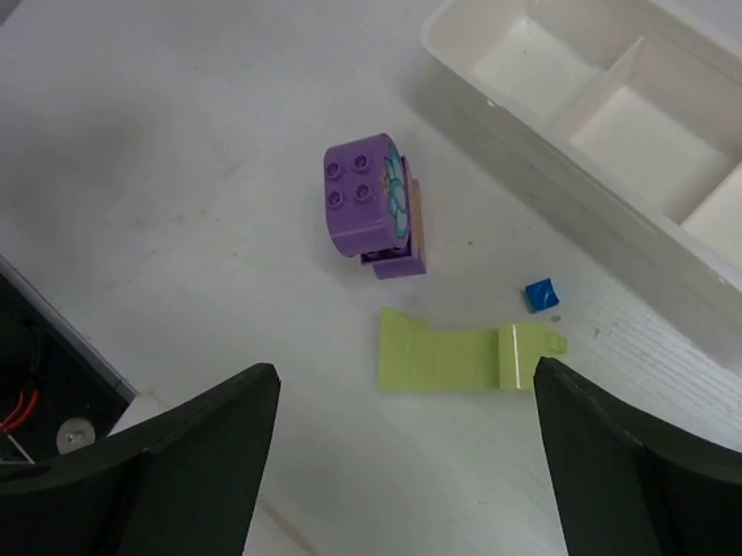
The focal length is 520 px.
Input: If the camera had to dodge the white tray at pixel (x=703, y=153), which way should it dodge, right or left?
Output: left
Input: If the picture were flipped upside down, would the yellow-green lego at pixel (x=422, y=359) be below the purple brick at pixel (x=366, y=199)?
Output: no
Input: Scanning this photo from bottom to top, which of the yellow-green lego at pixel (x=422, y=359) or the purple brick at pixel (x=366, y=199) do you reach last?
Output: the purple brick
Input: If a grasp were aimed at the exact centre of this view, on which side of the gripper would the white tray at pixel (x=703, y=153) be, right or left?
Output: right
